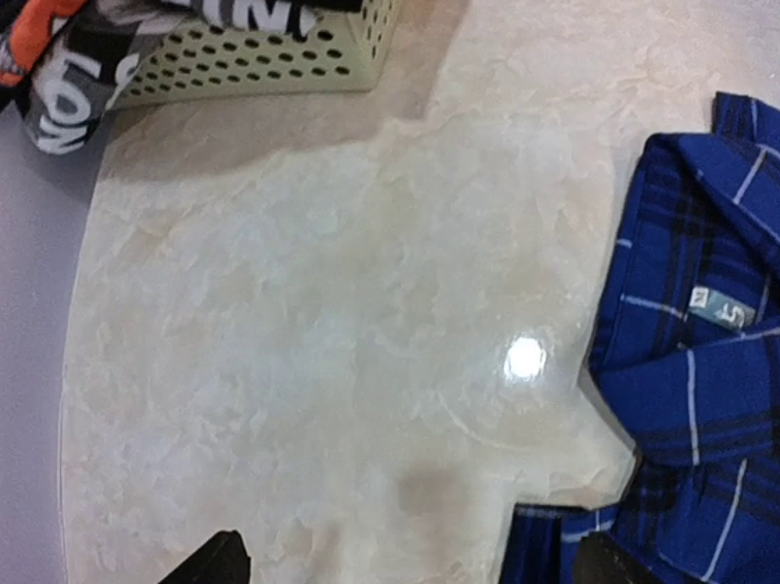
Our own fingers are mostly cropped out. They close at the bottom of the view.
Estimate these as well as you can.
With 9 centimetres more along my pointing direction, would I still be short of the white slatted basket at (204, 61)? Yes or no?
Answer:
Yes.
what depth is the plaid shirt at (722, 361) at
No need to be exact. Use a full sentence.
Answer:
The scene depth at the plaid shirt is 18 centimetres.
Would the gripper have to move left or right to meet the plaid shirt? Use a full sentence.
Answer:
Relative to my fingers, the plaid shirt is on my right.
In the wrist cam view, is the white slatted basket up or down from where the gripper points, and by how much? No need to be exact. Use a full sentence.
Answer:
The TCP, moving up or down in the tool frame to center on the white slatted basket, needs to go 13 centimetres up.
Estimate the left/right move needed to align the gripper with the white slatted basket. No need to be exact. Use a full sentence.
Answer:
For the fingers to line up with the white slatted basket, the hand should shift 12 centimetres left.
